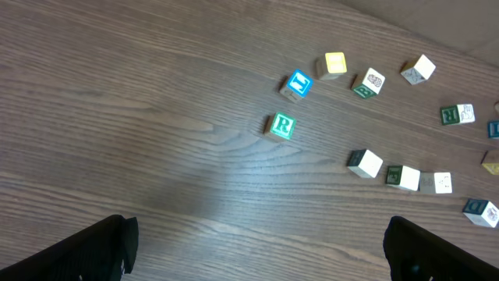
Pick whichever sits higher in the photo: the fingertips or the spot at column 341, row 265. The fingertips.
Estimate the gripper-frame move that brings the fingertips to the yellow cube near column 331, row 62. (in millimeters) 117 mm right, 14 mm up, 303 mm forward.
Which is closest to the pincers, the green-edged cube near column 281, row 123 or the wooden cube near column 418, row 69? The green-edged cube.
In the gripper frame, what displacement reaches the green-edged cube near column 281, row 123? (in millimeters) 42 mm right, 54 mm down, 240 mm forward.
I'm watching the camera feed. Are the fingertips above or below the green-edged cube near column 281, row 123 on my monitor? Below.
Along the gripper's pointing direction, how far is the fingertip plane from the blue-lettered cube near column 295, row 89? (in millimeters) 269 mm.
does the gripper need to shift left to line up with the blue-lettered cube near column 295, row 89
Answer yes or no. No.
